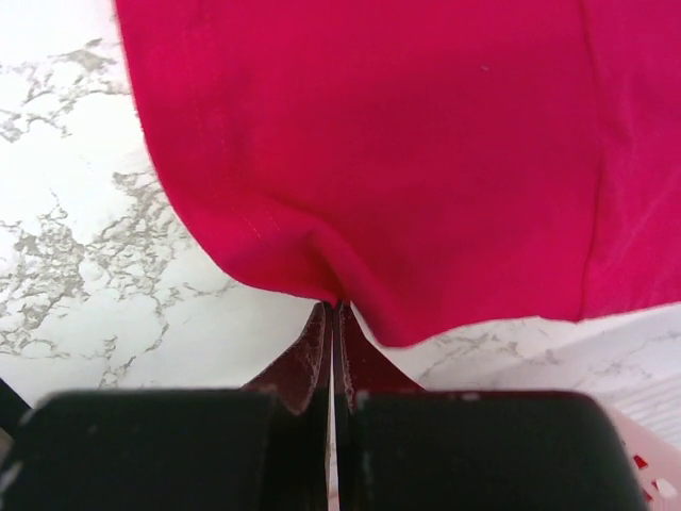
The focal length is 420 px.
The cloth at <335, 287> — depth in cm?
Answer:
16.2
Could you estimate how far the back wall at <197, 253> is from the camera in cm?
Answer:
not in the image
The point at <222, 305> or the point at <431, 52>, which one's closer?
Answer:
point at <431, 52>
